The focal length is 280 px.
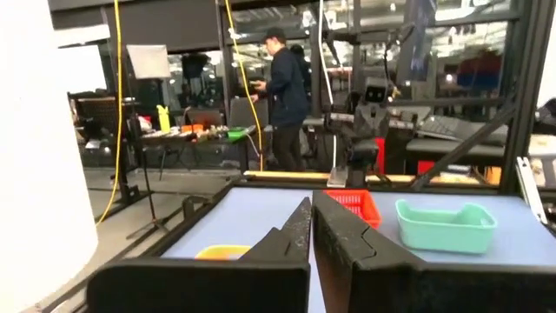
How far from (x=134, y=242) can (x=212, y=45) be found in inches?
95.82

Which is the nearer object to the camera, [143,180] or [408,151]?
[408,151]

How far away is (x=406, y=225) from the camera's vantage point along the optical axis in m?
0.495

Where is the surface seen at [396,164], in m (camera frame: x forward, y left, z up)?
(1.055, -0.437, -0.021)

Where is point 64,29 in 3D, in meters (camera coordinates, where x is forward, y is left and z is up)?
(3.732, 2.893, 1.745)

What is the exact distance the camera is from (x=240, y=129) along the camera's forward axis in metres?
2.407

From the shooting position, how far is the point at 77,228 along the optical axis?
226 millimetres

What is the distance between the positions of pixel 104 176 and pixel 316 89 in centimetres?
364.1

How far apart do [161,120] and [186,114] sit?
0.234 metres

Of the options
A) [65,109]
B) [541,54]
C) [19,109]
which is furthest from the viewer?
[541,54]

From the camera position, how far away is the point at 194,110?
252.3cm

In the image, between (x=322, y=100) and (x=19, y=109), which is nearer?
(x=19, y=109)

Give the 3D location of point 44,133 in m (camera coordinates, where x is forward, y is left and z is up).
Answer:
(0.194, 0.164, 0.018)

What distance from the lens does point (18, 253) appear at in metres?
0.178

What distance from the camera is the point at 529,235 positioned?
52.8 centimetres

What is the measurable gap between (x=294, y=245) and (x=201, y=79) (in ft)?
13.051

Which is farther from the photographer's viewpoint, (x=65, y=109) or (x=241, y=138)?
(x=241, y=138)

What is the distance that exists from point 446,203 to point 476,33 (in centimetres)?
347.4

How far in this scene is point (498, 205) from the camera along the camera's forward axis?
643 millimetres

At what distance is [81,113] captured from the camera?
7.531 ft

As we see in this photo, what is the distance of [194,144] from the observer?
217.8cm

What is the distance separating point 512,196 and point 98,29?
14.558 ft

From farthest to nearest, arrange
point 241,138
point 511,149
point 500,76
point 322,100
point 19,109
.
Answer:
point 500,76, point 241,138, point 322,100, point 511,149, point 19,109
